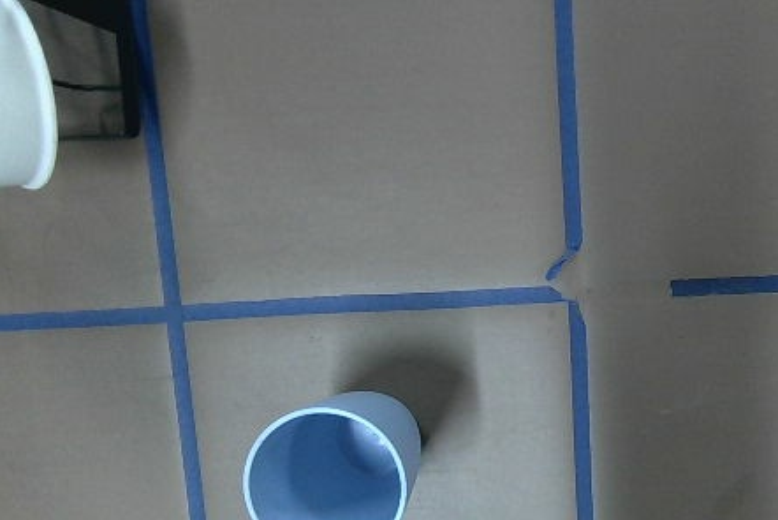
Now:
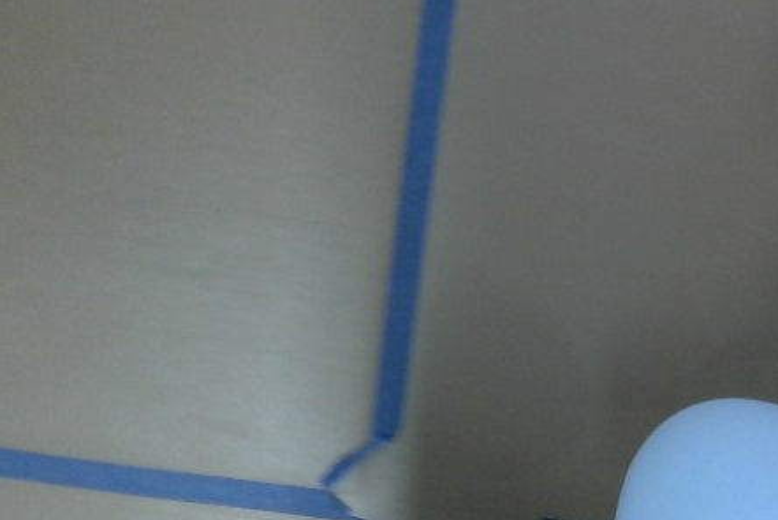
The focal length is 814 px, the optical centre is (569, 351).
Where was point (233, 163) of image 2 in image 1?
[467, 109]
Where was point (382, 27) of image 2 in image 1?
[536, 18]
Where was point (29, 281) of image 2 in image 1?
[366, 196]
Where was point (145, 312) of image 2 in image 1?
[431, 202]
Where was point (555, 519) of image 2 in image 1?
[677, 278]
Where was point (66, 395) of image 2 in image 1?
[394, 258]
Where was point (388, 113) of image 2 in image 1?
[546, 64]
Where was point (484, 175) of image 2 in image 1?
[604, 88]
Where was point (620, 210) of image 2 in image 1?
[682, 92]
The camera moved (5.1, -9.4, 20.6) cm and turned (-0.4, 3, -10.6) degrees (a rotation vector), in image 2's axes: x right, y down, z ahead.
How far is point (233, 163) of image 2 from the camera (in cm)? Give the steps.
Match in image 1: (467, 109)
Lens distortion: small
With the camera's turn undone = (467, 109) rotated by (0.4, -3, 10.6) degrees = (471, 83)
Disparity in x = 471 - 233 = 238 px
Pixels from centre = 471 - 569 = -98 px
Depth = (focal length * move right - pixels from centre * move ahead) / disparity = (814 * 5.1 - (-98) * 20.6) / 238 = (4151.4 - (-2018.8)) / 238 = 6170.2 / 238 = 25.9 cm
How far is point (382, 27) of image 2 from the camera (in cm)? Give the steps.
Match in image 1: (536, 18)
Lens distortion: small
With the camera's turn undone = (536, 18) rotated by (0.4, -3, 10.6) degrees = (556, 7)
Disparity in x = 556 - 382 = 174 px
Pixels from centre = 556 - 569 = -13 px
Depth = (focal length * move right - pixels from centre * move ahead) / disparity = (814 * 5.1 - (-13) * 20.6) / 174 = (4151.4 - (-267.8)) / 174 = 4419.2 / 174 = 25.4 cm
